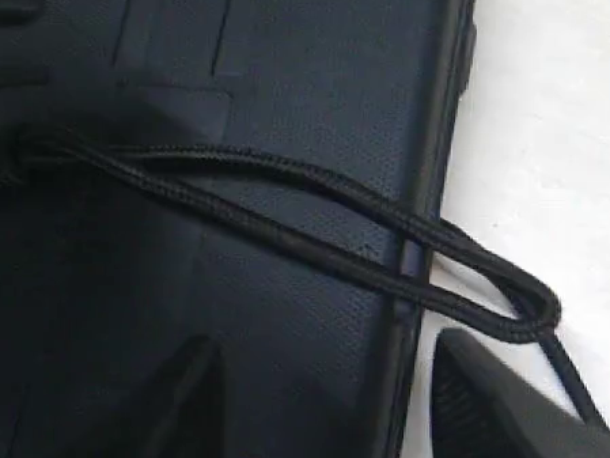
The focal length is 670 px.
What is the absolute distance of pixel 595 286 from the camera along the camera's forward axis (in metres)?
0.237

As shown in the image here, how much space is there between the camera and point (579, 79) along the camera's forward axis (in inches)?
10.12

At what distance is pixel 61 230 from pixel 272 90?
0.278 feet

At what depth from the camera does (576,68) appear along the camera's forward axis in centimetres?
25.9

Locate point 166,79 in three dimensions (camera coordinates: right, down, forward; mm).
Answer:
(-47, -51, 226)

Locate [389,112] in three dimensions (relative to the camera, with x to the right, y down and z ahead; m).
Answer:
(0.025, -0.035, 0.202)

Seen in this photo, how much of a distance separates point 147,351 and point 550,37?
7.58 inches

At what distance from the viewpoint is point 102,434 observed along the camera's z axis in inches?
3.25

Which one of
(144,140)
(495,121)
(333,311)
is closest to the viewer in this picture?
(333,311)

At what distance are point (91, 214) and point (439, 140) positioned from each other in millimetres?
116

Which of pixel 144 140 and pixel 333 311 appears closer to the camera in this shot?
pixel 333 311

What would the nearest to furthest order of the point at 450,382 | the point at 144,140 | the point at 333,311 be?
the point at 450,382 < the point at 333,311 < the point at 144,140

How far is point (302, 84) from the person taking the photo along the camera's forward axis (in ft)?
0.693

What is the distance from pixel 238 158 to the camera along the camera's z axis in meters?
0.210

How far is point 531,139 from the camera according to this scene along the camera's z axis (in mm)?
256

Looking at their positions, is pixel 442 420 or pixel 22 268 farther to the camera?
pixel 22 268

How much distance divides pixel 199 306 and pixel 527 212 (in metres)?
0.127

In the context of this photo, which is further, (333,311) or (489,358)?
(333,311)

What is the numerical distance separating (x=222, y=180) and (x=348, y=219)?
0.043 metres

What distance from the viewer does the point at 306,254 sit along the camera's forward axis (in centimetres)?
19.6

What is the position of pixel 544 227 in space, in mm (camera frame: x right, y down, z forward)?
(87, -1, 246)

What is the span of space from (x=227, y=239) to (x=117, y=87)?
70 mm

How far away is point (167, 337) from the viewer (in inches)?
8.05
